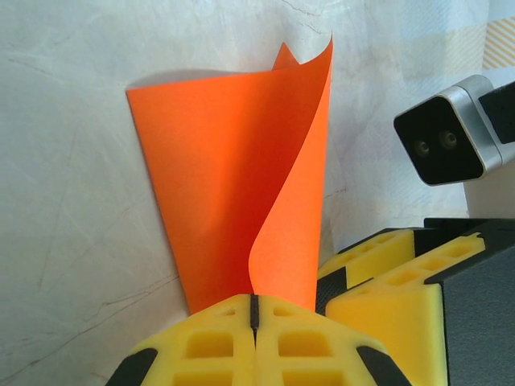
fingertip distance (the orange paper at pixel <234, 185>) ... 3.9 centimeters
